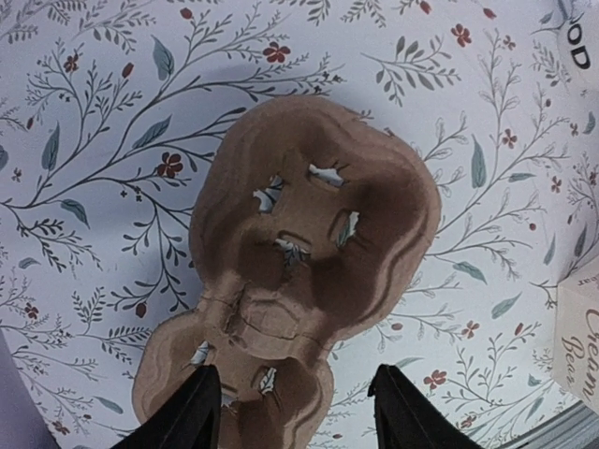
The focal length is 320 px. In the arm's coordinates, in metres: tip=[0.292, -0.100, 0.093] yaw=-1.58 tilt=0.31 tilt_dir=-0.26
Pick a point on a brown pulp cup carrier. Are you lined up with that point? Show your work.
Brown pulp cup carrier: at (269, 313)
Where the gripper would land: (289, 315)
Gap right in the picture ≈ -0.009 m
Gap up in the picture ≈ 0.002 m
Picture right, in the arm's axes = (cos(yaw), sin(yaw)) = (cos(-1.58), sin(-1.58)) = (-0.009, -1.000)
Picture up, in the arm's axes = (-sin(yaw), cos(yaw)) = (1.000, -0.009)
Move = gap right × picture right + gap up × picture up = -0.009 × (-0.009, -1.000) + 0.002 × (1.000, -0.009) = (0.002, 0.009) m
Target = tip + move = (0.292, -0.100) + (0.002, 0.009) = (0.294, -0.091) m
Length of the move = √(0.002² + 0.009²) = 0.009 m
Lined up (within 0.02 m)? 0.009 < 0.02, so yes
